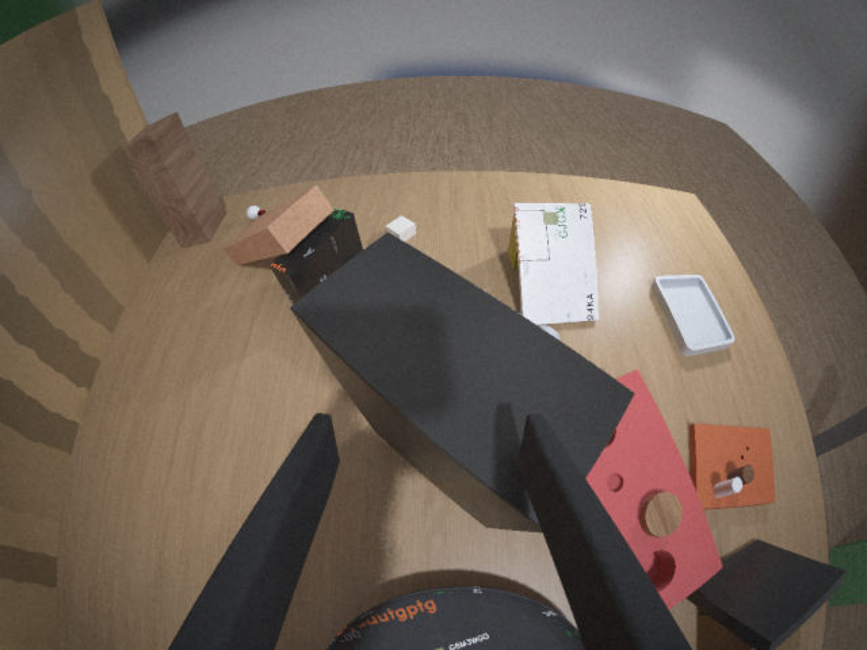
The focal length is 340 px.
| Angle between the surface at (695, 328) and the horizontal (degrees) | 0° |
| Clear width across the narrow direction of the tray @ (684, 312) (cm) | 8.9 cm |
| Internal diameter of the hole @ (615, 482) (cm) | 1.6 cm |
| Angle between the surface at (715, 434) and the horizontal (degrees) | 0° |
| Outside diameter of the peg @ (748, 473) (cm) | 2.0 cm |
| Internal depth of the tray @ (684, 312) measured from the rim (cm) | 1.0 cm |
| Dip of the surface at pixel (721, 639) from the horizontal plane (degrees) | 90° |
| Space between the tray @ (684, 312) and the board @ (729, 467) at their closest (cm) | 9.3 cm |
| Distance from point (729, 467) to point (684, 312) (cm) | 21.3 cm |
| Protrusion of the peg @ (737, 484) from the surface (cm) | 3.2 cm |
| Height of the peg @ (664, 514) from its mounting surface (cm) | 1.1 cm |
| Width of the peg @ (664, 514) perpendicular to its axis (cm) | 3.7 cm |
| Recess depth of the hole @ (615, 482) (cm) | 0.6 cm |
